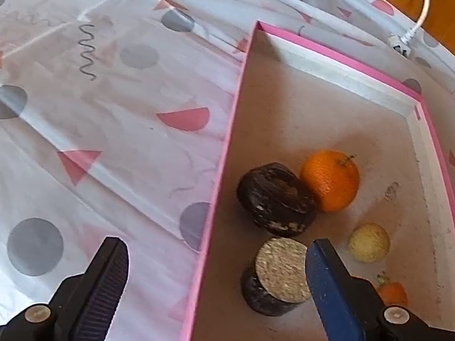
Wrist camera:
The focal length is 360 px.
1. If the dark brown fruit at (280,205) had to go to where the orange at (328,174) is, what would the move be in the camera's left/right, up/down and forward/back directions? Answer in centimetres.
3.3 cm right, 1.4 cm up, 2.2 cm forward
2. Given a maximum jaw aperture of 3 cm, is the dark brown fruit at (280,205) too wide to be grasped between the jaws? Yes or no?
Yes
